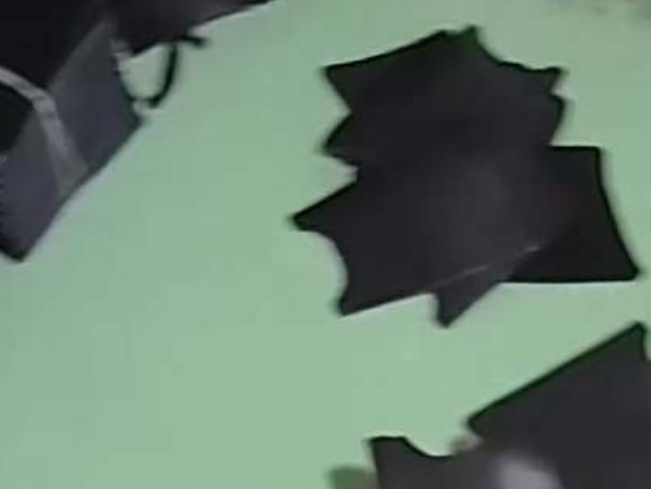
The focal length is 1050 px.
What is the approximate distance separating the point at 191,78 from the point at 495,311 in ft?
0.787

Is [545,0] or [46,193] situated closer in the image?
[46,193]

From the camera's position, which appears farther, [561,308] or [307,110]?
[307,110]

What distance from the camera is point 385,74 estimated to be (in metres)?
0.668

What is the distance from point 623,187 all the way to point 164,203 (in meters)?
0.270

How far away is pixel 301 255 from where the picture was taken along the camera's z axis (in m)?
0.591

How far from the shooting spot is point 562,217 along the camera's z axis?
60.6 cm

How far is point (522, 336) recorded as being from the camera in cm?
56.6

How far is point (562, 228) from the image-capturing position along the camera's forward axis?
1.972 ft

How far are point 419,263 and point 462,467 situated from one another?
0.164 metres

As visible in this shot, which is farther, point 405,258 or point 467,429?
point 405,258

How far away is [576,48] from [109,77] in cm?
29.2

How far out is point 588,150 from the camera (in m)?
0.639

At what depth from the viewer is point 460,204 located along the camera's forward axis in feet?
2.002

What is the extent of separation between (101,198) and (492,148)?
0.231 meters

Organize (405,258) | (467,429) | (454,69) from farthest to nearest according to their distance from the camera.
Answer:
(454,69) → (405,258) → (467,429)

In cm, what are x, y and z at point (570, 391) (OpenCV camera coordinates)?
(12.9, 7.7, 54.7)

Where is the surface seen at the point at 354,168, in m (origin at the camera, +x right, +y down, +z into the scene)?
(0.017, -0.045, 0.624)

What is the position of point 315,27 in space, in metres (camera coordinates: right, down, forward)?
(-0.006, -0.138, 0.685)

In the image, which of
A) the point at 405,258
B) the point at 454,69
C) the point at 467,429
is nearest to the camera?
the point at 467,429

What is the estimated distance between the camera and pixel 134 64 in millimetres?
657

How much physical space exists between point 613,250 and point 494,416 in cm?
12.9

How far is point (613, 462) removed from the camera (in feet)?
1.706
